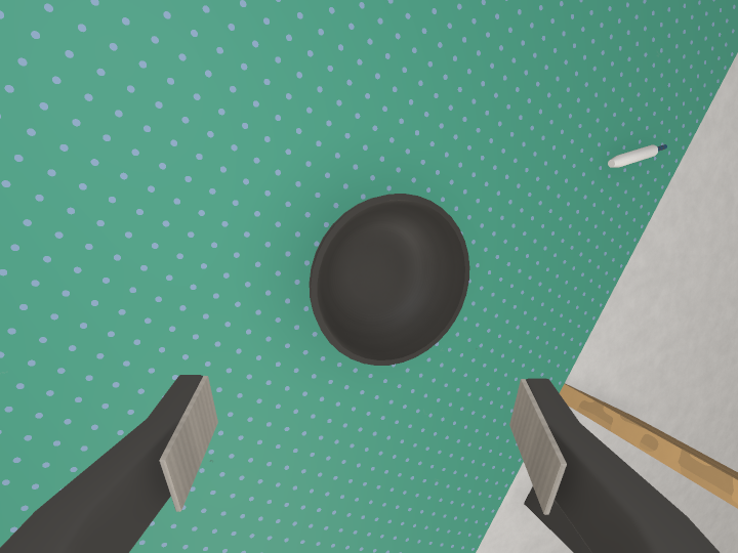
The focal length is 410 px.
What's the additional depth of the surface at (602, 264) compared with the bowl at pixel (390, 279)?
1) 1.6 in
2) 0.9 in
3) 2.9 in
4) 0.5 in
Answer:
3)
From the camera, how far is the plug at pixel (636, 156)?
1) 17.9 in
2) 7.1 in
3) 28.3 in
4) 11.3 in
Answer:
4)
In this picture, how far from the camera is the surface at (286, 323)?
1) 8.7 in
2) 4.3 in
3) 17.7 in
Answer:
1)
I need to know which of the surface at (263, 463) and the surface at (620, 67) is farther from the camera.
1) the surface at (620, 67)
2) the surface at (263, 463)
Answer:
1)
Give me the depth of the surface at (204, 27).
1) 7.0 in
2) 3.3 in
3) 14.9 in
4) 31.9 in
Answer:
1)
